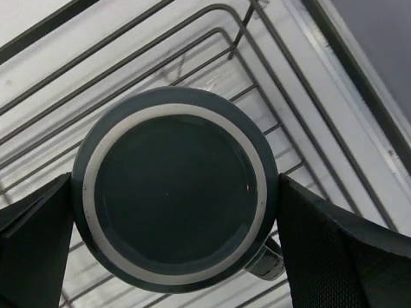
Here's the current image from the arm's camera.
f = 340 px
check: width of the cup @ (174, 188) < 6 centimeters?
nope
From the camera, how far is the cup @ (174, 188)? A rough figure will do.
13 centimeters
